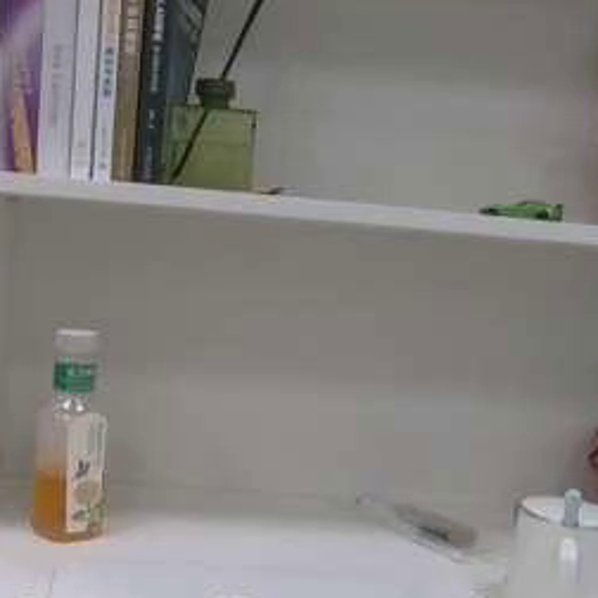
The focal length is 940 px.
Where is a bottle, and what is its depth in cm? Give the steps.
Position in the image: (70, 428)
Endpoints: (66, 542), (73, 331)
Apparent size = sqrt((73 - 66)^2 + (542 - 331)^2) = 211 px
Actual size: about 20.3 cm
Distance from the camera = focal length * actual size / apparent size = 940 * 20.3 / 211 = 90.4 cm
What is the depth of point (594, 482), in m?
1.177
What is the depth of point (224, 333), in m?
1.118
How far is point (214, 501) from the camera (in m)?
1.100
